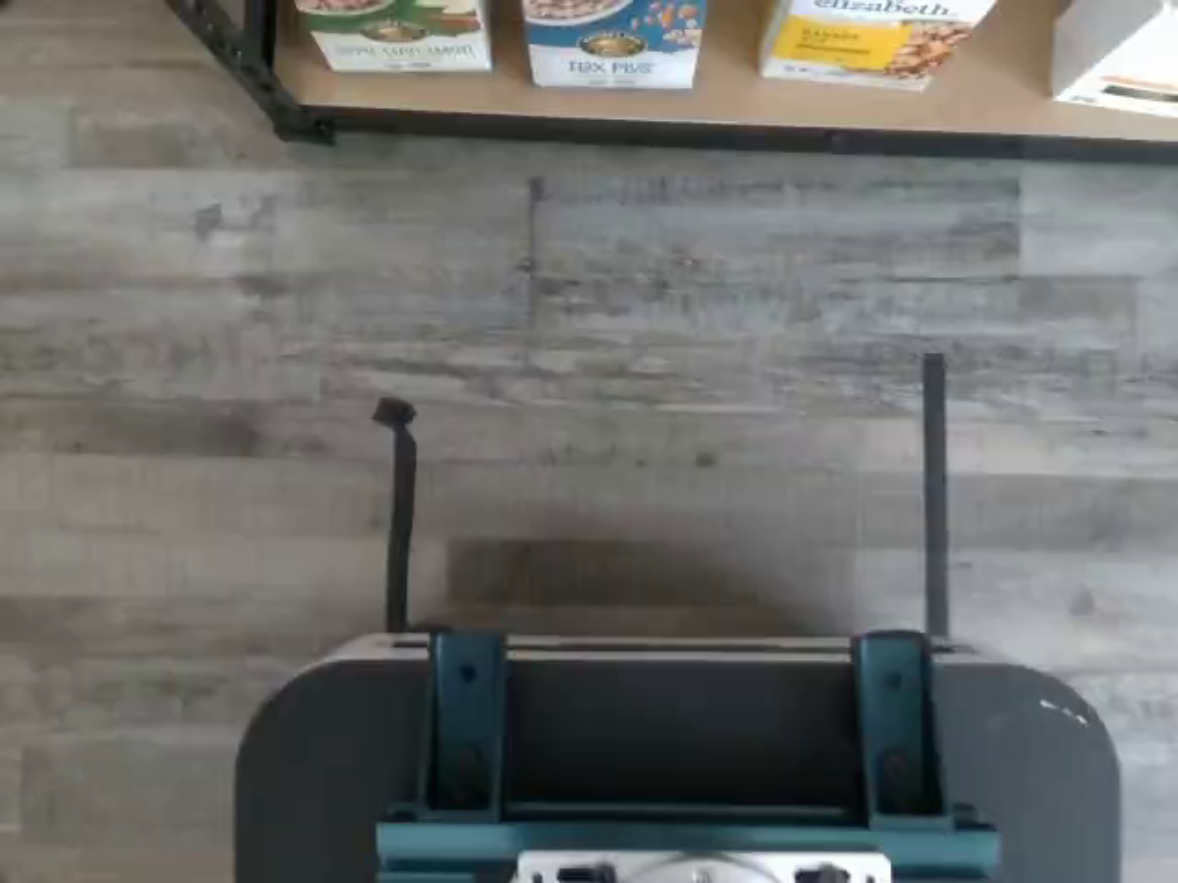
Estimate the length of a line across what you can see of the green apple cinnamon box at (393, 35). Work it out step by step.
Actual span ≈ 12.6 cm
Edge pixels: (313, 35), (488, 35)
Span in pixels = 488 - 313 = 175 px
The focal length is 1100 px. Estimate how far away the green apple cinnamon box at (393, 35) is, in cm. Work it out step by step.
Depth = focal length · actual span / span in pixels = 1100 · 12.6 / 175 = 79.2 cm
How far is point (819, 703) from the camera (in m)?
0.63
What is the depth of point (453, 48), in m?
0.83
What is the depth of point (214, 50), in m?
0.77
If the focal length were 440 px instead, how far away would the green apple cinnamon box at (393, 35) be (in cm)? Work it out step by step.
Depth = focal length · actual span / span in pixels = 440 · 12.6 / 175 = 31.7 cm
